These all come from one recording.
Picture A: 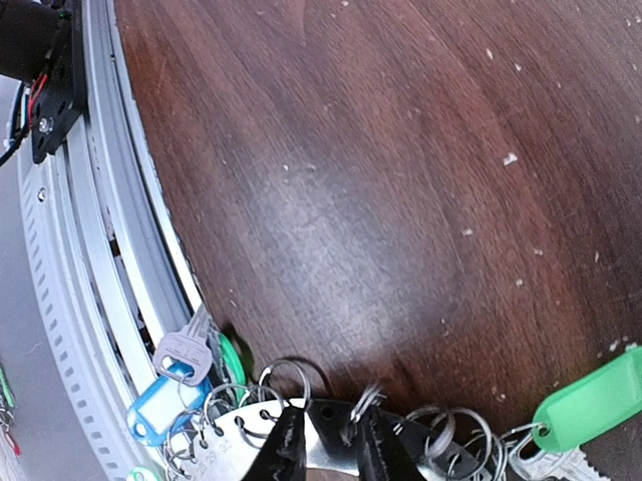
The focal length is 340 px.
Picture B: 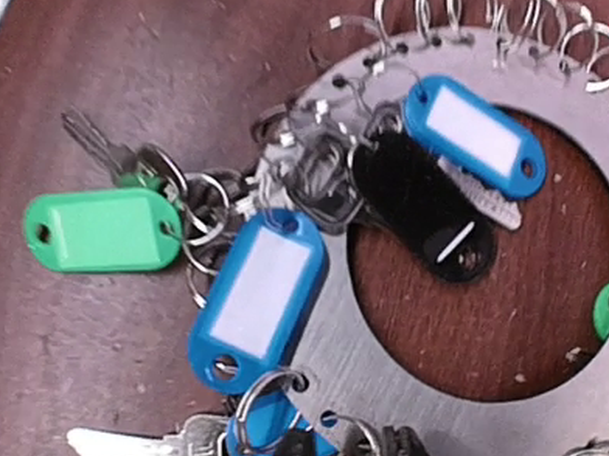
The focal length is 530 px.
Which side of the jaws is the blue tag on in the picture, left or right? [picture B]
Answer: Right.
